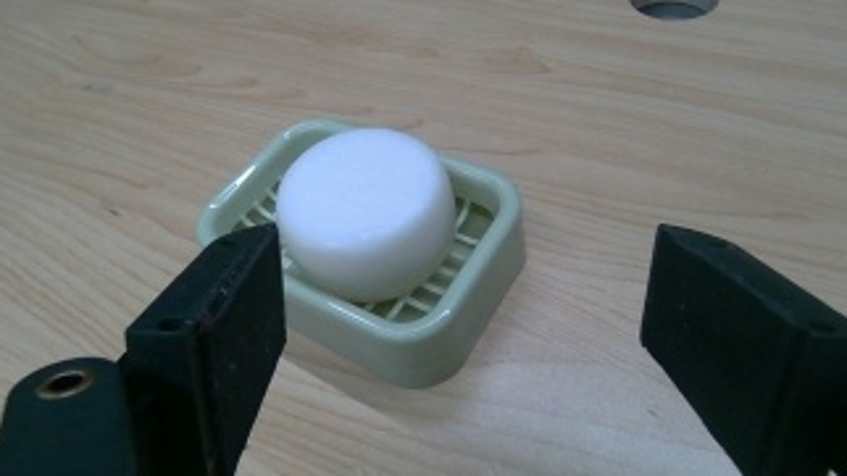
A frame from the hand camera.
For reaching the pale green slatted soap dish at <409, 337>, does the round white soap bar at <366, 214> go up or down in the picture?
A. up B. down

B

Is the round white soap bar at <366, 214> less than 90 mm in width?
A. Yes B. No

A

